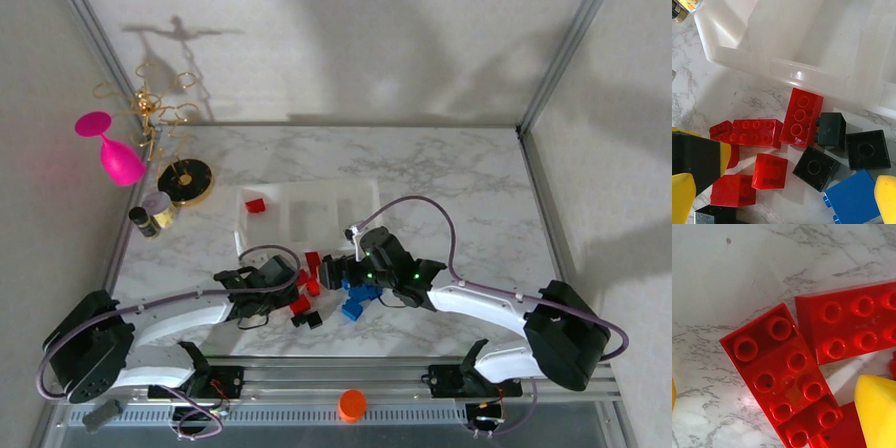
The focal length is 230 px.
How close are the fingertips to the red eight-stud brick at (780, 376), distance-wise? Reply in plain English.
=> Roughly 0.3 inches.
